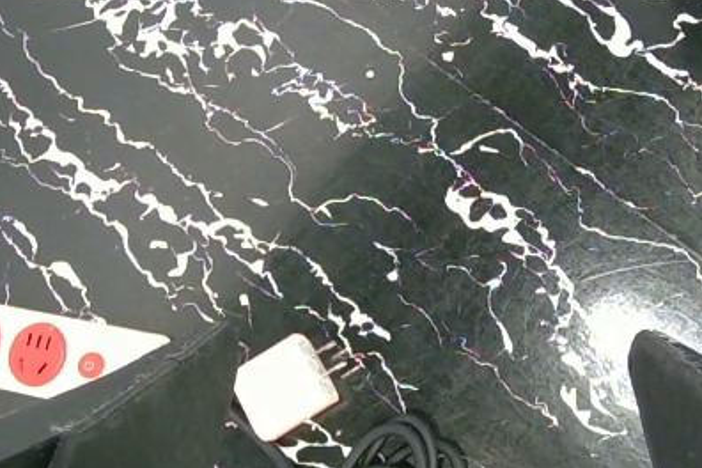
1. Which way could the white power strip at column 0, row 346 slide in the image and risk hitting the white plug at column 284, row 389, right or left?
Right
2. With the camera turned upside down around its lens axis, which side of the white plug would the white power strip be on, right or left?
Right
